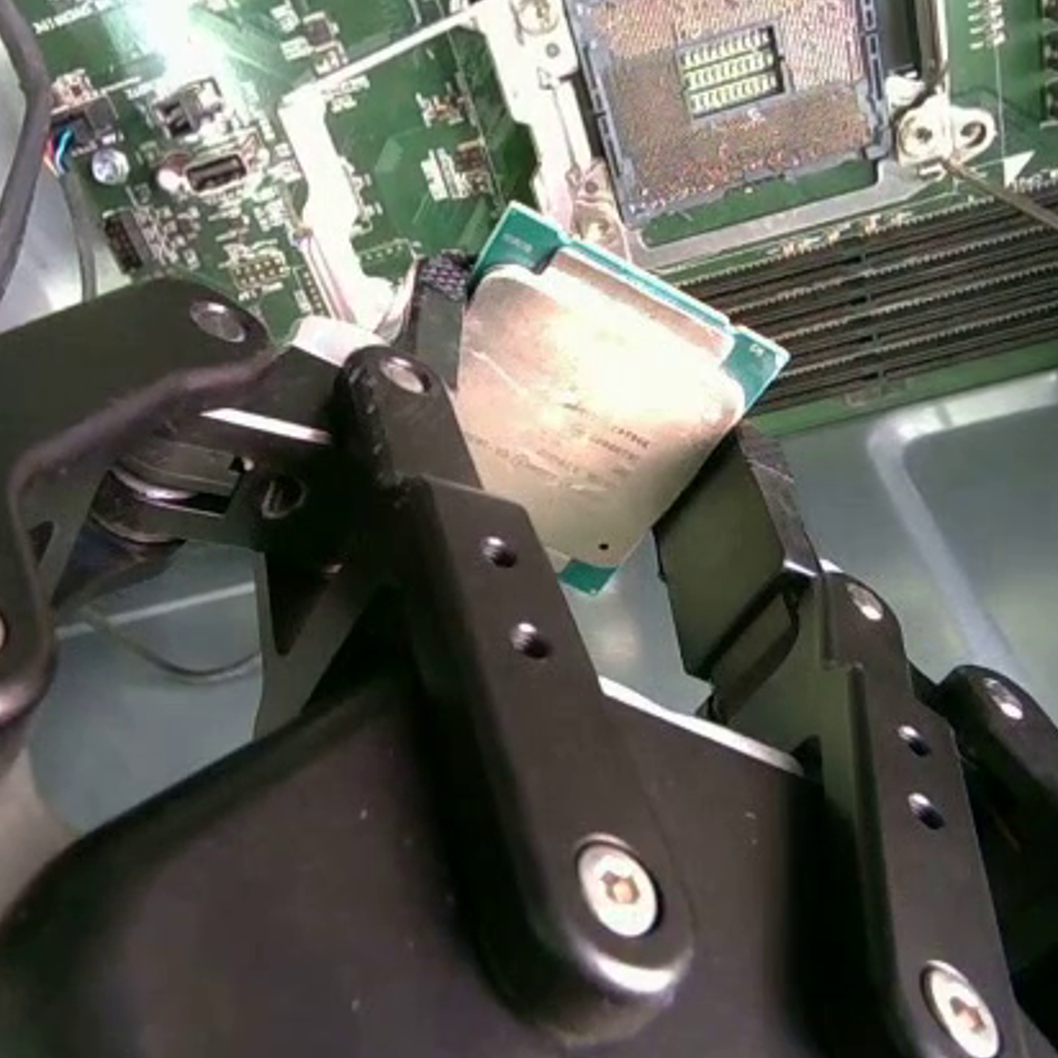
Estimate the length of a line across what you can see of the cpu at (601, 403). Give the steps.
Physical size: about 4.3 cm
Endpoints: (469, 293), (692, 479)
Apparent size = sqrt((692 - 469)^2 + (479 - 293)^2) = 290 px
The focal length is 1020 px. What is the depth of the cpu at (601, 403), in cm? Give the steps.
Distance = focal length * physical size / apparent size = 1020 * 4.3 / 290 = 15.1 cm
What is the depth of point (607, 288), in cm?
14.7
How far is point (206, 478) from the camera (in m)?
0.112
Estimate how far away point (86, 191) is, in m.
0.227
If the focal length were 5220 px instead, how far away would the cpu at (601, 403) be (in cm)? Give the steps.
Distance = focal length * physical size / apparent size = 5220 * 4.3 / 290 = 77.4 cm
